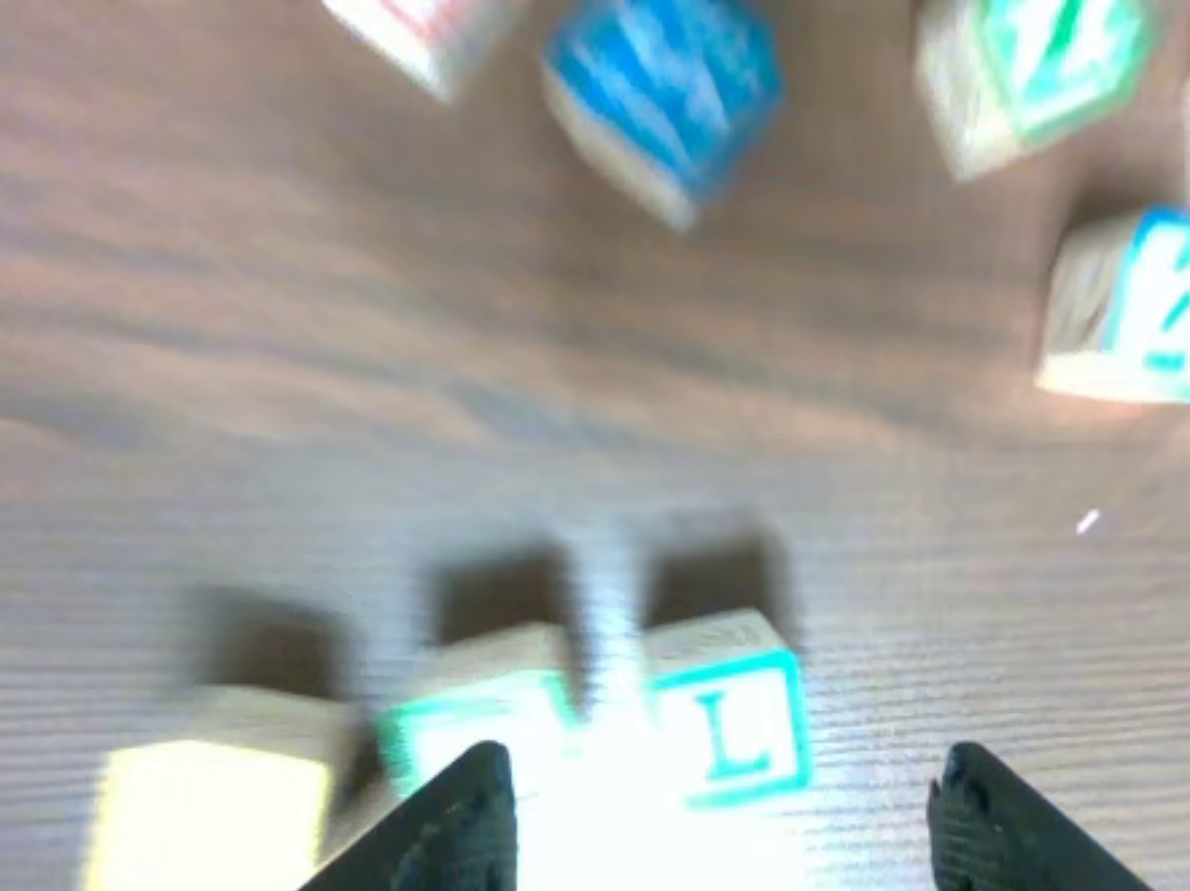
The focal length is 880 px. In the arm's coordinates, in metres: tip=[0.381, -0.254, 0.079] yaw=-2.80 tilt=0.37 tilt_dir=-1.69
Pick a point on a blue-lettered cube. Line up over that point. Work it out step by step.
Blue-lettered cube: pixel (725, 690)
Going straight down, the gripper lands at: (643, 604)
Gap right in the image ≈ 0.012 m
Gap up in the image ≈ -0.008 m
Image right, in the arm's axes = (cos(yaw), sin(yaw)) = (cos(-2.80), sin(-2.80)) = (-0.942, -0.335)
Image up, in the arm's axes = (-sin(yaw), cos(yaw)) = (0.335, -0.942)
Move = gap right × image right + gap up × image up = 0.012 × (-0.942, -0.335) + (-0.008) × (0.335, -0.942) = (-0.014, 0.004) m
Goal = tip + move = (0.381, -0.254) + (-0.014, 0.004) = (0.367, -0.250) m
Length of the move = √((-0.014)² + 0.004²) = 0.015 m
Lined up to begin with (within 0.02 m)? 0.015 < 0.02, so yes
